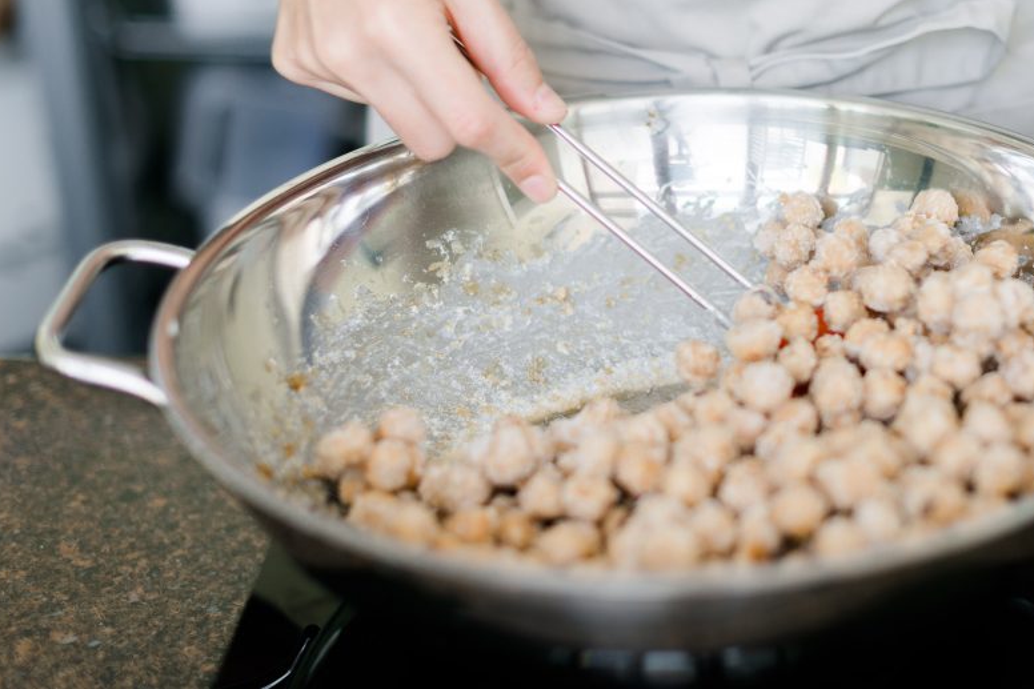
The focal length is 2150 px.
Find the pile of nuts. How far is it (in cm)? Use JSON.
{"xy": [782, 420], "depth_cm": 76.0}
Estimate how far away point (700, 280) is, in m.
0.88
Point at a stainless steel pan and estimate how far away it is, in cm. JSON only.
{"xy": [593, 329], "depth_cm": 86.9}
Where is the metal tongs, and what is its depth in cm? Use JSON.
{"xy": [649, 205], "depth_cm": 83.5}
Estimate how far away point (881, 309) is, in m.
0.80
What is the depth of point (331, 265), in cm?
82.5
